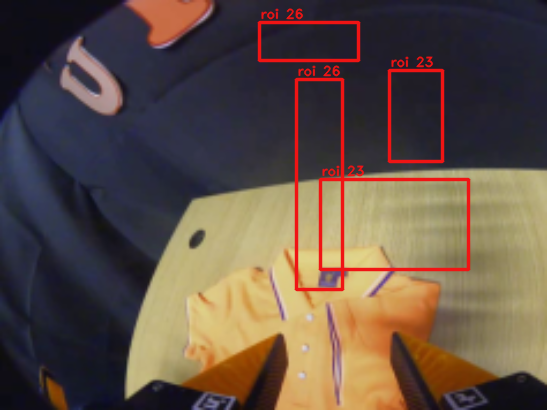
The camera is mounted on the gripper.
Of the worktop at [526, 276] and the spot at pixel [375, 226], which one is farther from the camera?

The spot at pixel [375, 226]

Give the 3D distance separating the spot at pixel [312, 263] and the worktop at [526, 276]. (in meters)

0.284 metres

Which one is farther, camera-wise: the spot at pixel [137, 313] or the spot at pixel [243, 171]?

The spot at pixel [137, 313]

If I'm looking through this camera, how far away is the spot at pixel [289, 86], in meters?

0.275 metres

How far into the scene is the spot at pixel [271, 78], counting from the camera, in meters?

0.269 metres

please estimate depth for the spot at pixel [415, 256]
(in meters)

0.257 metres

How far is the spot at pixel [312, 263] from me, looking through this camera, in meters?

0.326 metres

